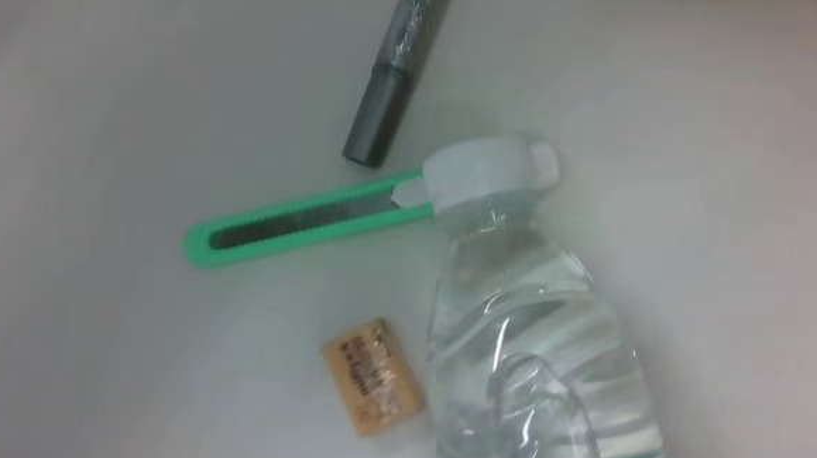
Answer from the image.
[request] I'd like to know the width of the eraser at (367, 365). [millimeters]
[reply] 22 millimeters
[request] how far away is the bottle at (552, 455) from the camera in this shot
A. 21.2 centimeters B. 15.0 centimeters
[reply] A
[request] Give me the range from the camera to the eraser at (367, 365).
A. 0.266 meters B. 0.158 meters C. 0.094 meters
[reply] A
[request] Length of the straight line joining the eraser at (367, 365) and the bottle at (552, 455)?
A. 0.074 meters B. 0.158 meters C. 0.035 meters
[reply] A
